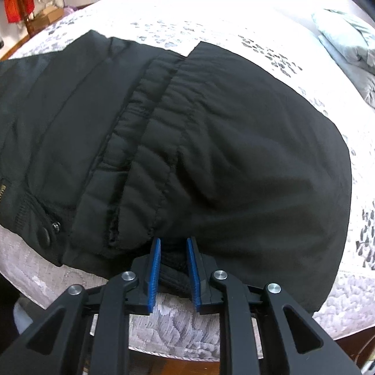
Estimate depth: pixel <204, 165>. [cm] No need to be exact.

around 11 centimetres

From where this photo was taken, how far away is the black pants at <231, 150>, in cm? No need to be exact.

around 12 centimetres

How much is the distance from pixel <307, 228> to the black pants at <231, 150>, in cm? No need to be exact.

around 9 centimetres

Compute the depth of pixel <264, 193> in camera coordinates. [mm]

around 117 millimetres

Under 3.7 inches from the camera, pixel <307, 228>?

no

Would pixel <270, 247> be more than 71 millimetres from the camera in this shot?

yes

